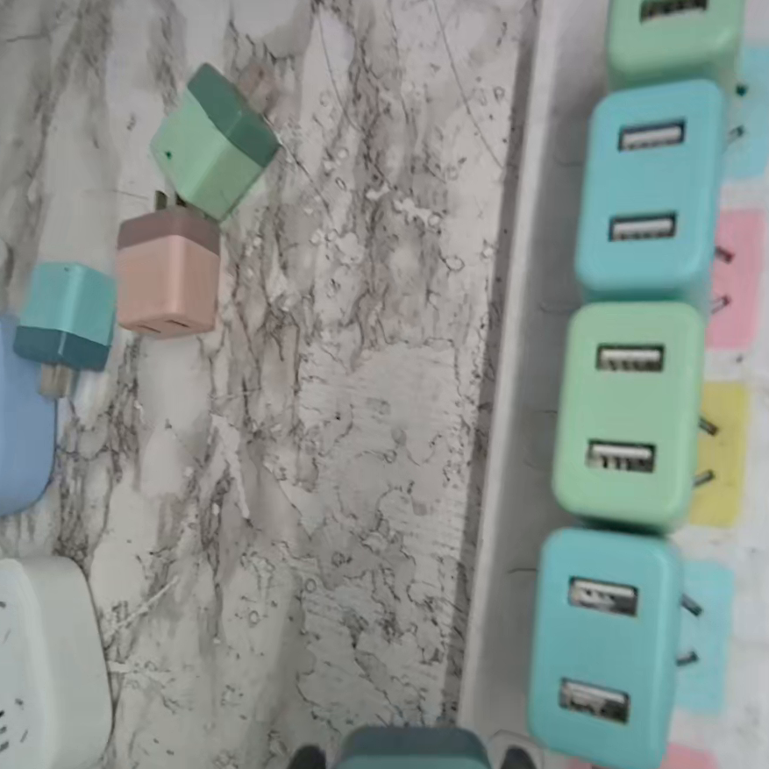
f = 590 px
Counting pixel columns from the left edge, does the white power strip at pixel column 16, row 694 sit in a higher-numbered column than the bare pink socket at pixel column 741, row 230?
No
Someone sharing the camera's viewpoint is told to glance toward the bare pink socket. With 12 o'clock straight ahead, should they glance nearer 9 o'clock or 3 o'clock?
3 o'clock
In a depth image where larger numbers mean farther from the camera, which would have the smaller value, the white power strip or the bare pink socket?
The bare pink socket
